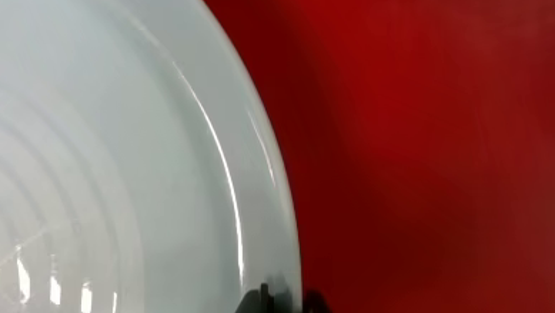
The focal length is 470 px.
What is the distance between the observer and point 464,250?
108mm

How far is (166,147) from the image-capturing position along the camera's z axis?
100 mm

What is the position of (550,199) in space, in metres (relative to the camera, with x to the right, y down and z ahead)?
(0.064, 0.010, 0.107)

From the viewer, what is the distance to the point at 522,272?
0.354 feet

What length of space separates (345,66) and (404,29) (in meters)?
0.016

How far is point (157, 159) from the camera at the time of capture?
0.101 metres

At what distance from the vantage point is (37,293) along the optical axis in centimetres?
10.4

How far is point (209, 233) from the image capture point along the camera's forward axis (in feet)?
0.331

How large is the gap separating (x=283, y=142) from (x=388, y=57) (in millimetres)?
31

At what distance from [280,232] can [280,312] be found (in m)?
0.017

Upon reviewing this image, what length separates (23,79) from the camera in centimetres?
10.1

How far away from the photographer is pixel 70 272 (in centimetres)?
10.3

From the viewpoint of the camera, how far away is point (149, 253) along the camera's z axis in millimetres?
102

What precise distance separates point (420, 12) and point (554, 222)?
59mm

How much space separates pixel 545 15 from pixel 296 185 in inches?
2.76

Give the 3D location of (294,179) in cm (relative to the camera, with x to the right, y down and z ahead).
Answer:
(0.4, 0.5, 10.7)

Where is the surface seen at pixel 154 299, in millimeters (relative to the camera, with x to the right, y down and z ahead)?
(-27, 31, 103)

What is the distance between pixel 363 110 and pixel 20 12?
7.8cm
